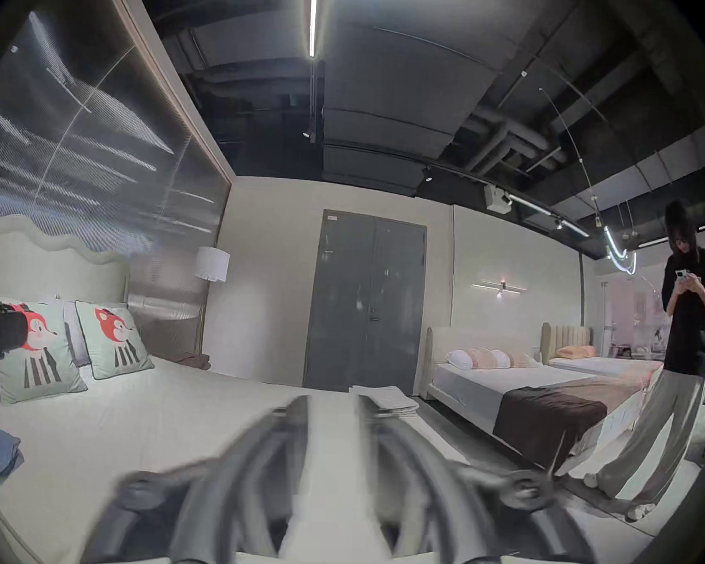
### what is distance of the surface at 399,135 to the camera
Options: 2.13 m | 1.48 m
2.13 m

### Depth estimate for the surface at 166,426, please.
Options: 0.50 m | 1.07 m
0.50 m

### the surface at 395,367 further than 1.2 m from cam
Options: Yes | No
Yes

### How far away does the surface at 254,311 sit from the point where this was shot?
Options: 0.46 m | 1.52 m | 0.84 m | 2.76 m
2.76 m

### Which would the camera see as farther away: the surface at 470,411 or the surface at 376,175?
Options: the surface at 470,411 | the surface at 376,175
the surface at 376,175

